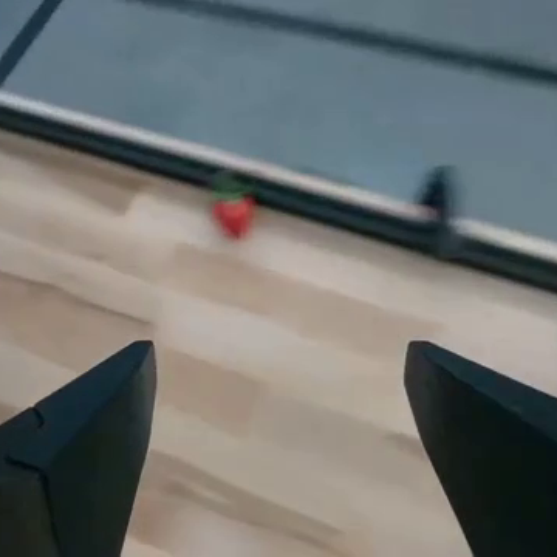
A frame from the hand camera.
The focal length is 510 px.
Operator: Where is the small strawberry seen at <234, 214> left-right relative to the gripper fingers, and how far?
Robot: 0.022 m left
Operator: The small strawberry seen at <234, 214>: how far in front of the fingers, along the direction the hand points?
Robot: 0.301 m
